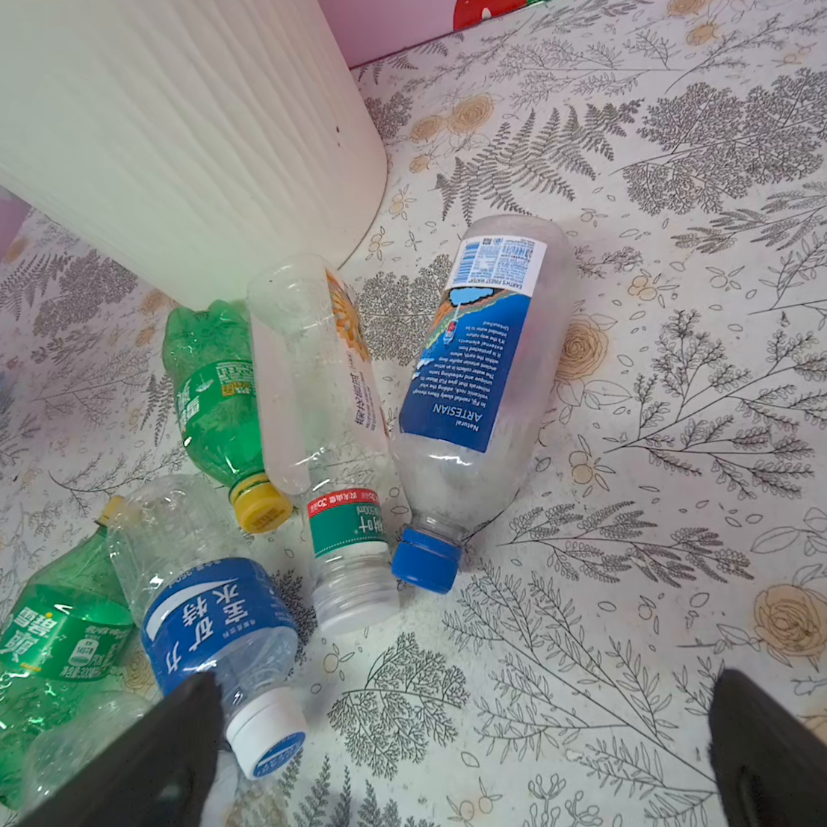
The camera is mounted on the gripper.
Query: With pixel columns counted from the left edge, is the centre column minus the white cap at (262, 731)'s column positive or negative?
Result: positive
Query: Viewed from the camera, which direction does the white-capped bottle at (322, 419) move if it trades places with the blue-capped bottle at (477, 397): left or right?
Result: right
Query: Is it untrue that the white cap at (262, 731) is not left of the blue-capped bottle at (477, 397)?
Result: yes
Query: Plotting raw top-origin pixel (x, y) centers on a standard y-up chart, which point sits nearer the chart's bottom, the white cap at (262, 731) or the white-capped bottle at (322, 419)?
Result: the white-capped bottle
